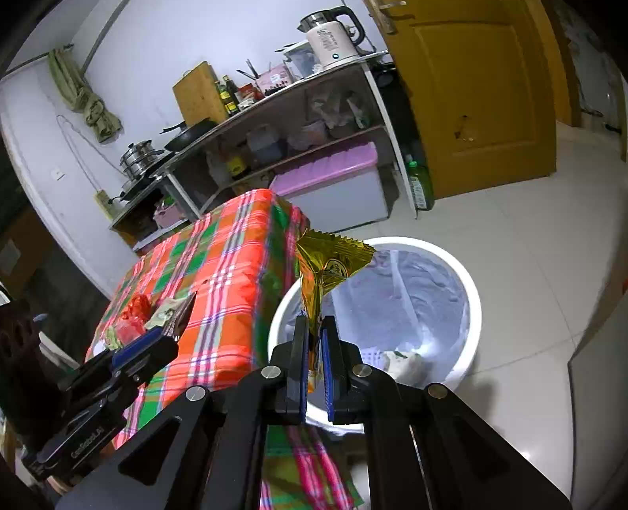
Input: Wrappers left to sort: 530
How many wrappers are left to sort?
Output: There are 530 wrappers left to sort.
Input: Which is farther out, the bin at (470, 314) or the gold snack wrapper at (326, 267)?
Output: The bin.
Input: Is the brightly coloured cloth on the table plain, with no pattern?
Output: No, it has a checked pattern.
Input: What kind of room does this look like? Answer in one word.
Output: Kitchen
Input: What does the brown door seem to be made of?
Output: Wood
